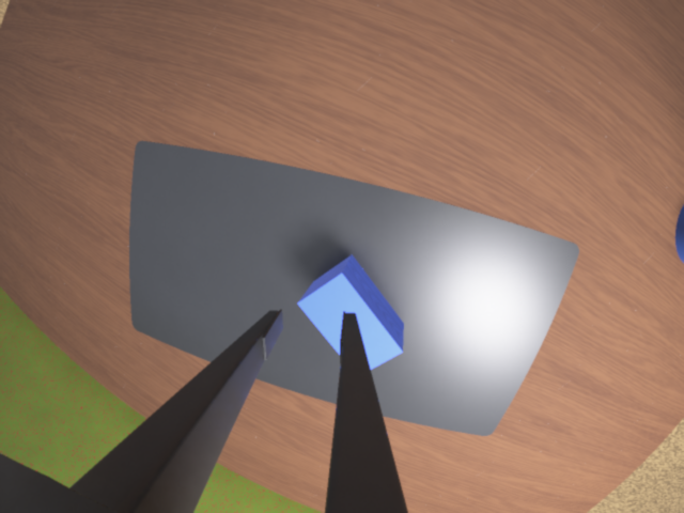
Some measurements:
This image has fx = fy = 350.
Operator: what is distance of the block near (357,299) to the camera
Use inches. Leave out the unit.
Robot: 11.3
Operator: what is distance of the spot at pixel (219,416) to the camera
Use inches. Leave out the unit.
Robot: 2.6
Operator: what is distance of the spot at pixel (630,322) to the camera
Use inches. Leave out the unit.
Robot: 11.8
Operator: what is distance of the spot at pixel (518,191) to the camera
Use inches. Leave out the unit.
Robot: 11.4
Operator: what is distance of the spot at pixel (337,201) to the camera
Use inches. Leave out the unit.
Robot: 12.7
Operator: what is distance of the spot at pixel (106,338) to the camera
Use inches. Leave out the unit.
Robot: 17.4
